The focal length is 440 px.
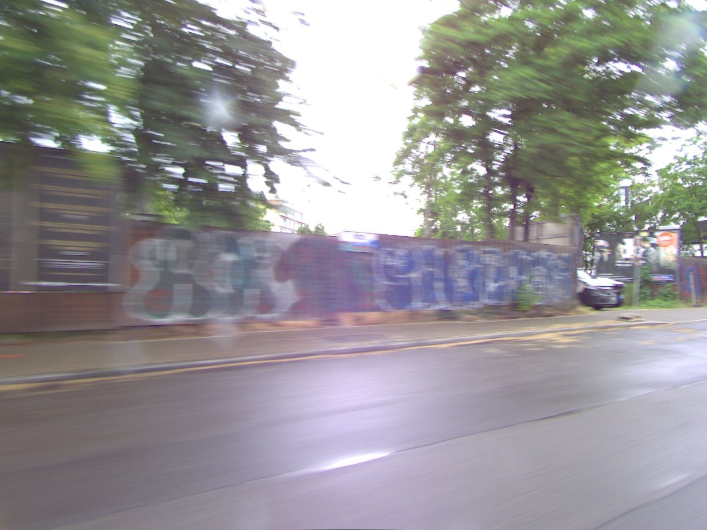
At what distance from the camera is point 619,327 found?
1101 cm

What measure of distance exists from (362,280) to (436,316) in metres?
2.21

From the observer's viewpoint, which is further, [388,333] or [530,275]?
[530,275]

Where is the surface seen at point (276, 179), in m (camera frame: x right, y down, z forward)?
(-1.84, -1.95, 10.39)

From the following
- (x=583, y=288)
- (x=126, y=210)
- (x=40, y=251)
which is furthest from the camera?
(x=583, y=288)

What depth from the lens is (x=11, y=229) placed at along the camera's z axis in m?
7.81

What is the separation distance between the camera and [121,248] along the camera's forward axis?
8.73 metres

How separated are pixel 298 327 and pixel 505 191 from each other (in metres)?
11.4

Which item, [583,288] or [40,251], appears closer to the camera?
[40,251]

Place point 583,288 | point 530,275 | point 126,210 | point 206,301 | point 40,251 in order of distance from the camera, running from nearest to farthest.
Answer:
point 40,251, point 126,210, point 206,301, point 530,275, point 583,288

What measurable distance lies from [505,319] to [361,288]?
3902 mm

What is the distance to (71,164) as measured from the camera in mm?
8260

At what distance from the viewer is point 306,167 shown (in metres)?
11.2

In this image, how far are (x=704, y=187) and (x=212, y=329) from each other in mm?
46255

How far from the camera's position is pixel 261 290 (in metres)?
10.2

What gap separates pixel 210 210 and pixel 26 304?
3675 millimetres

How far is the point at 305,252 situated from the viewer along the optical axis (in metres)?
10.8

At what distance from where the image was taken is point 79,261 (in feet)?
27.3

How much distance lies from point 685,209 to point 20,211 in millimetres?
52030

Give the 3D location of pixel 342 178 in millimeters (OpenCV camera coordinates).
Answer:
(-285, -2088, 10968)

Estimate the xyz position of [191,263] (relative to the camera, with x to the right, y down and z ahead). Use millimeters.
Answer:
(-3503, -31, 9421)

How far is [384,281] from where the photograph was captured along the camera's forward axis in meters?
12.0

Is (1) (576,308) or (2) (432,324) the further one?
(1) (576,308)
